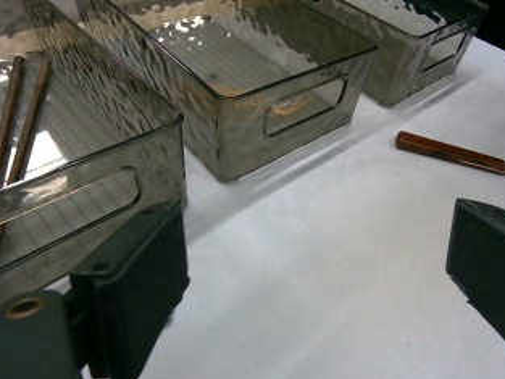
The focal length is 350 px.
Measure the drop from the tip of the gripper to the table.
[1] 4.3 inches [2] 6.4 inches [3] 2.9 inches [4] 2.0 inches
1
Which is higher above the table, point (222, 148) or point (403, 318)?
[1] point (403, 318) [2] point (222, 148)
2
